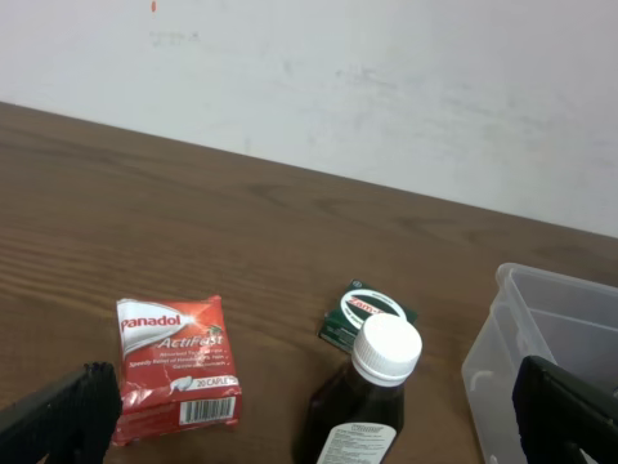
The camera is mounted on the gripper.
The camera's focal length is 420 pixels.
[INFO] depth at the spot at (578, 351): 13 in
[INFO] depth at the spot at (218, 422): 10 in
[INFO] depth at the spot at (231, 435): 10 in
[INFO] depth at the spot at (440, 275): 18 in
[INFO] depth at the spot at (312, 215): 20 in
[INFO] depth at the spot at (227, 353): 10 in
